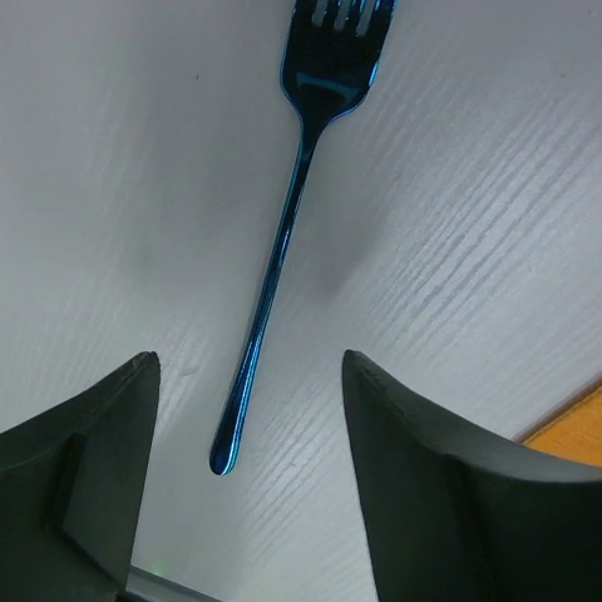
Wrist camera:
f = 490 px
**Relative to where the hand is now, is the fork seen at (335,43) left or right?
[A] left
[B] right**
[B]

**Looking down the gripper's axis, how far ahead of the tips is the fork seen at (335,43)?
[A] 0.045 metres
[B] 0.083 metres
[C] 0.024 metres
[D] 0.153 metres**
[A]

